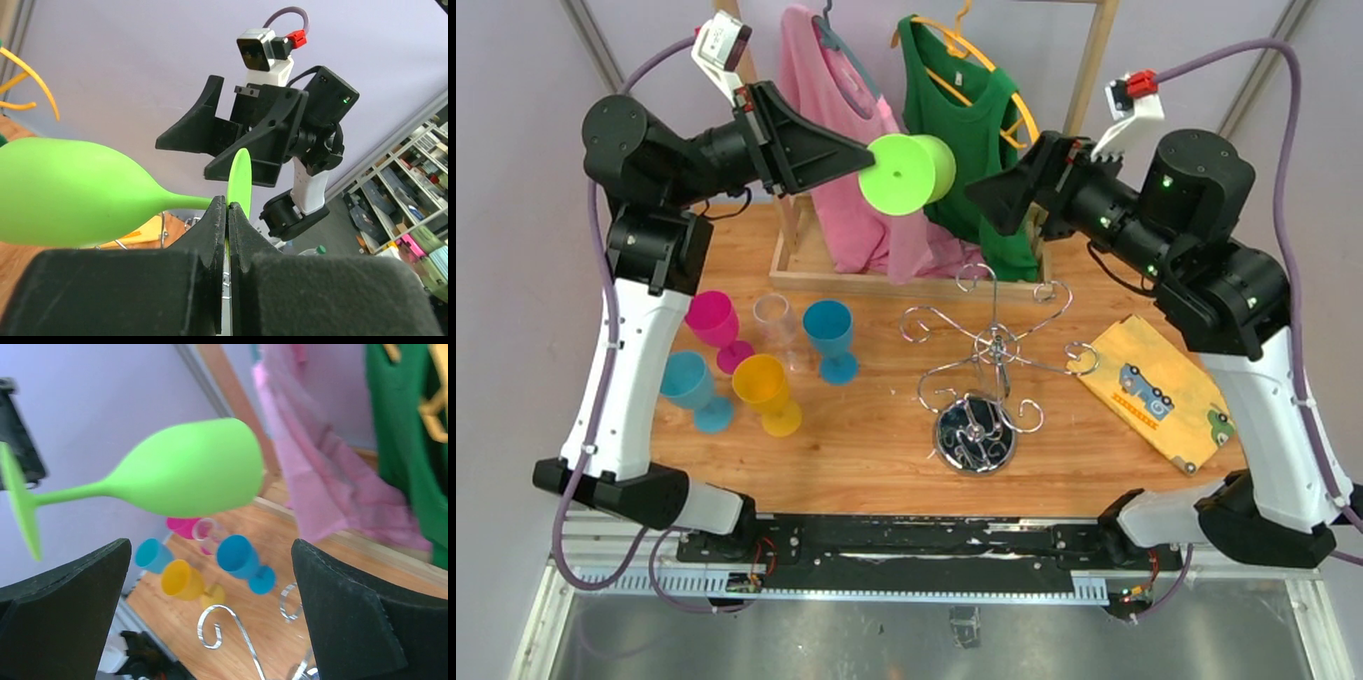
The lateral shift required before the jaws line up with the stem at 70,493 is 9.5 centimetres left.
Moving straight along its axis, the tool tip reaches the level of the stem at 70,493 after 4.4 centimetres.
